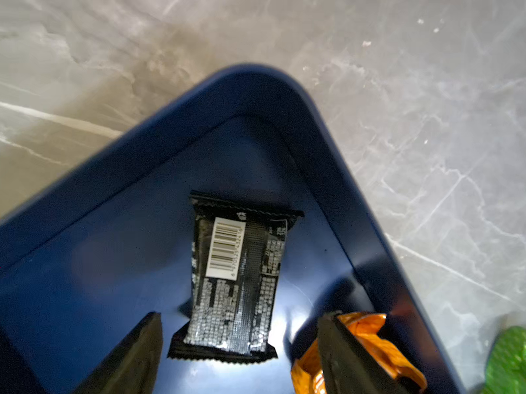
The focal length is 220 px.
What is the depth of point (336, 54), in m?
0.116
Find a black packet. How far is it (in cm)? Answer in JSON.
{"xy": [234, 269], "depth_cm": 10.7}
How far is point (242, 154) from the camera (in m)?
0.117
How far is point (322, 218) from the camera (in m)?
0.120
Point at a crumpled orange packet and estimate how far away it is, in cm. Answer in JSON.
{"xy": [371, 337], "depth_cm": 11.3}
